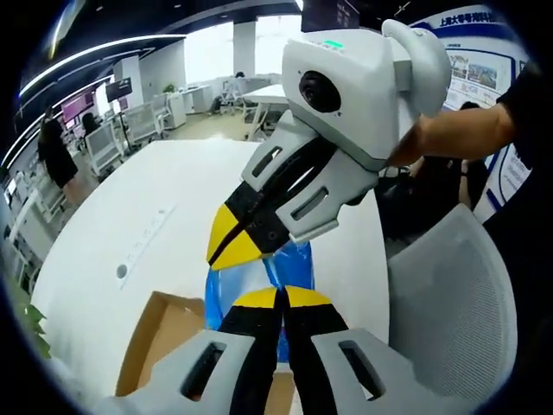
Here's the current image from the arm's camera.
Q: Which of these is closer to the viewer: the open cardboard shoe box at (162, 333) or pixel (188, 200)?
A: open cardboard shoe box at (162, 333)
Q: Tell which is farther away: pixel (270, 92) or pixel (181, 123).
A: pixel (181, 123)
Q: What is the depth value of pixel (265, 298) in centimeters? Number only.
A: 8.9
Q: What's the distance to pixel (183, 83) from the camera position in centimeters? Number only.
A: 393.7
Q: How far back from the lens is pixel (362, 191) in centimeters? Number only.
A: 9.8
